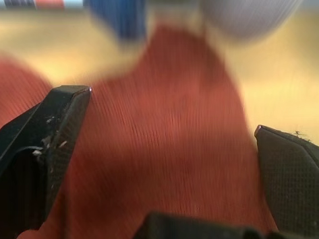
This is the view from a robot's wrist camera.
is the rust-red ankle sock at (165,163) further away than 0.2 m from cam No
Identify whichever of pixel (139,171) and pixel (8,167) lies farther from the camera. Pixel (139,171)
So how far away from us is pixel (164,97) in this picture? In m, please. 0.109 m
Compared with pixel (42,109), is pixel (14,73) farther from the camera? Yes
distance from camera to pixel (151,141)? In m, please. 0.102 m
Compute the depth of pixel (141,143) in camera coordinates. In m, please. 0.101 m
